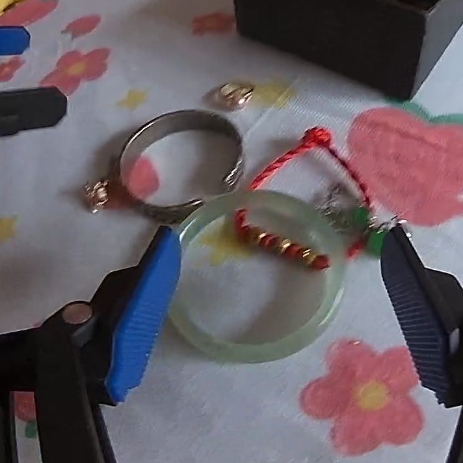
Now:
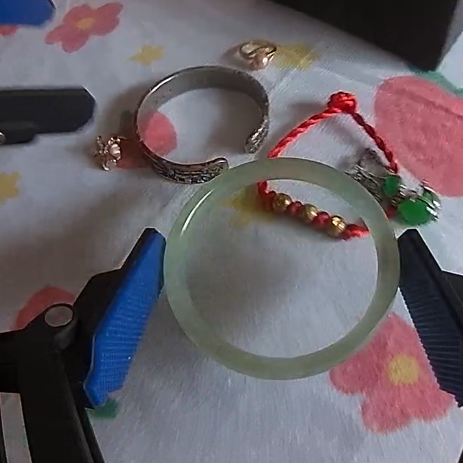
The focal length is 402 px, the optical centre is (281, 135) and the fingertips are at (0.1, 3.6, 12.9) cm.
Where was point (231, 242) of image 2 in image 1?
[207, 278]
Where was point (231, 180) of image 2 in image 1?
[211, 211]
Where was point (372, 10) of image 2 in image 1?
[344, 45]
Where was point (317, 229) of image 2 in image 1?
[288, 261]
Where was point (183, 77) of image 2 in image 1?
[165, 121]
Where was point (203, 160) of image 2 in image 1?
[182, 202]
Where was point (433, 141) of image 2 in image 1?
[406, 171]
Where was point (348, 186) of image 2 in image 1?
[320, 220]
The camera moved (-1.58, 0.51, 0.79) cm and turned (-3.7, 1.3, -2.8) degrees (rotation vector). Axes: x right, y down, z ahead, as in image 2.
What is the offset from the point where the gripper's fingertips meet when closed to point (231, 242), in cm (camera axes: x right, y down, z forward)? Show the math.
Same point in image 1: (207, 278)
Lens distortion: too large to triangulate
Depth ~ 14.0 cm
Right of the camera = (x - centre x) * depth / focal length = (231 - 281) * 14.0 / 402 = -1.7 cm
Down from the camera = (y - centre y) * depth / focal length = (242 - 135) * 14.0 / 402 = 3.7 cm
From the fingertips = (right, down, depth) - fingertips = (-1.7, 3.7, 14.0) - (0.1, 3.6, 12.9) = (-1.8, 0.1, 1.1) cm
Between the fingers? maybe
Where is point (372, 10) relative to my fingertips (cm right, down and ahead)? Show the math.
Same point in image 1: (344, 45)
Lens distortion: too large to triangulate
Depth ~ 19.9 cm
Right of the camera ~ 4.8 cm
Down from the camera ~ -6.5 cm
From the fingertips = (right, down, depth) - fingertips = (4.8, -6.5, 19.9) - (0.1, 3.6, 12.9) = (4.7, -10.1, 7.0) cm
Between the fingers? no
